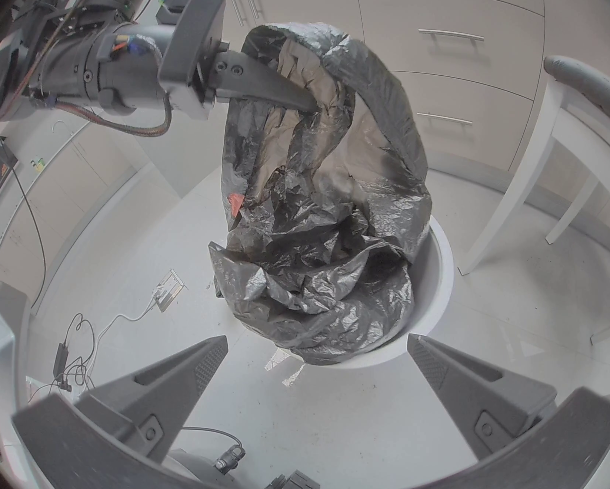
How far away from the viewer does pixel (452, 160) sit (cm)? about 48.1 centimetres
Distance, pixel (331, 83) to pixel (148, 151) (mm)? about 937 millimetres
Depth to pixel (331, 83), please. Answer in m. about 0.107 metres
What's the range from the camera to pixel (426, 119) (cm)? about 42.3 centimetres
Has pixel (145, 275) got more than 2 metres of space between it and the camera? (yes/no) no
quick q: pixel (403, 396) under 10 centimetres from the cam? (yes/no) no
